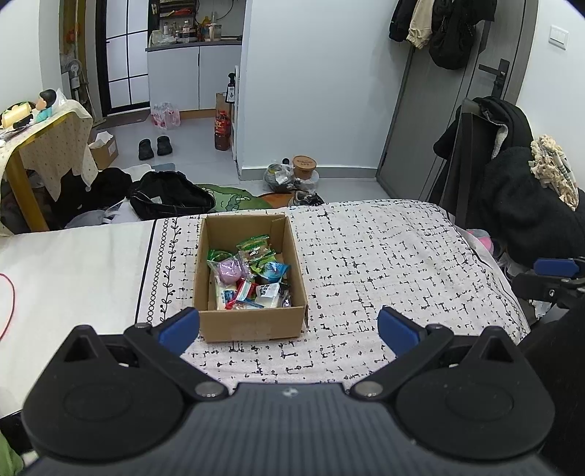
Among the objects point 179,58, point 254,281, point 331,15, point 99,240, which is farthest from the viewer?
point 179,58

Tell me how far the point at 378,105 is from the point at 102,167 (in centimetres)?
184.9

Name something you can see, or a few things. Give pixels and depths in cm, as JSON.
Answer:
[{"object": "plain white sheet", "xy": [73, 264], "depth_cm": 45.8}, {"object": "open cardboard box", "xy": [252, 324], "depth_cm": 36.5}, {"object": "black bag", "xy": [168, 196], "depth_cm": 108.4}, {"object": "black-and-white patterned cloth", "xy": [384, 264], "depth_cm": 55.6}]

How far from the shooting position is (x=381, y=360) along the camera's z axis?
395 millimetres

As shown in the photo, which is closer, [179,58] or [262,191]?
[262,191]

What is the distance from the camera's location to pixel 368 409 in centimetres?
5.0

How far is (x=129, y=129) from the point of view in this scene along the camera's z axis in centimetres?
210.3

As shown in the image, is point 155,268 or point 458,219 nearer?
point 155,268

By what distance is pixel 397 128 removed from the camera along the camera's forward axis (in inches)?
59.02

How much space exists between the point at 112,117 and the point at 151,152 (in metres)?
1.423

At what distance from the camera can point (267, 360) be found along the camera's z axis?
389 mm

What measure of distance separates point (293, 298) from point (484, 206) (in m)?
0.574

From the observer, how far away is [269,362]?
1.266 ft

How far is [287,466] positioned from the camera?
0.037 meters

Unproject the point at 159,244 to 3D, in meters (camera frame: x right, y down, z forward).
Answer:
(-0.278, 0.000, 0.537)

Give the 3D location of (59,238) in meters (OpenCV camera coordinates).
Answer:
(-0.577, -0.016, 0.499)

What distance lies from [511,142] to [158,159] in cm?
195.6

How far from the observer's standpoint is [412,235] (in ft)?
1.963
